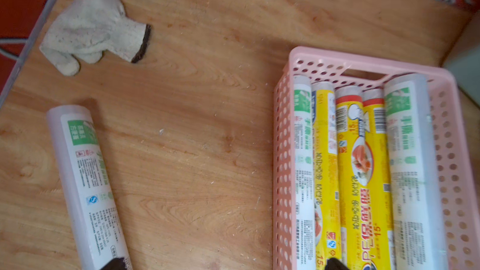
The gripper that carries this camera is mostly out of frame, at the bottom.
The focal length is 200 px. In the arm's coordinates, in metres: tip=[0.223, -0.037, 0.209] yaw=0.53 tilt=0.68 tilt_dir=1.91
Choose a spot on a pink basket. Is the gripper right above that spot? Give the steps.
Pink basket: pixel (282, 197)
Where the gripper would land: (199, 219)
Gap right in the image ≈ 0.108 m
Gap up in the image ≈ 0.030 m
Image right, in the arm's axes = (cos(yaw), sin(yaw)) = (cos(0.53), sin(0.53)) = (0.863, 0.506)
Image up, in the arm's axes = (-sin(yaw), cos(yaw)) = (-0.506, 0.863)
Move = gap right · image right + gap up · image up = 0.108 · (0.863, 0.506) + 0.030 · (-0.506, 0.863) = (0.078, 0.081) m
New position = tip + move = (0.223, -0.037) + (0.078, 0.081) = (0.301, 0.044) m
Distance to move = √(0.078² + 0.081²) = 0.112 m
Lined up (within 0.02 m)? 0.112 ≥ 0.02, so no
